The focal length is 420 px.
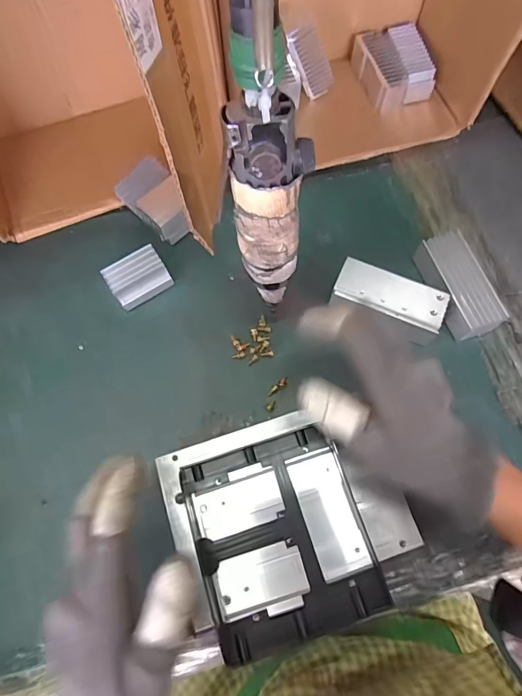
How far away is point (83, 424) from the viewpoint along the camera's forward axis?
38.0 cm

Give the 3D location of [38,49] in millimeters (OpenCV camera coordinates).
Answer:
(-231, -310, 433)

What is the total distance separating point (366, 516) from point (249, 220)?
0.737ft

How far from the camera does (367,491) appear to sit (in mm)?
309

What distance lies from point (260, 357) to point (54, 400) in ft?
0.64

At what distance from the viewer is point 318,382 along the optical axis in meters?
0.25

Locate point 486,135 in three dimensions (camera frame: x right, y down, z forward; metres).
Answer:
(0.268, -0.252, 0.497)

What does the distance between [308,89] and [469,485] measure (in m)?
0.47

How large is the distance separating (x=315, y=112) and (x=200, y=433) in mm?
405

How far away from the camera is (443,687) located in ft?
0.85

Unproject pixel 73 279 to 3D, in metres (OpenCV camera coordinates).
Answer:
(-0.193, -0.071, 0.429)

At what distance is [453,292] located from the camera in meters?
0.39

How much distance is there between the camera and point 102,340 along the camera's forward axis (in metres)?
0.41

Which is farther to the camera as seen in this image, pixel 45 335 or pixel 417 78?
pixel 417 78

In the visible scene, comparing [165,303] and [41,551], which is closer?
[41,551]

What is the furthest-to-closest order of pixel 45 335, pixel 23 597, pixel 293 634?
1. pixel 45 335
2. pixel 23 597
3. pixel 293 634

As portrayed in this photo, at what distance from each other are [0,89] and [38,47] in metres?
0.06

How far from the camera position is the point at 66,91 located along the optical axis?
47.1cm

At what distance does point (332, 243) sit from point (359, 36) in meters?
0.28

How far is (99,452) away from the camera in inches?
14.61

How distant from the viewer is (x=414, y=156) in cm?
48.6

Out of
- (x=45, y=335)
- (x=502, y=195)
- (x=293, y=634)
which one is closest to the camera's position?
(x=293, y=634)

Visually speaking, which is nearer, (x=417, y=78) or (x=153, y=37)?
(x=153, y=37)
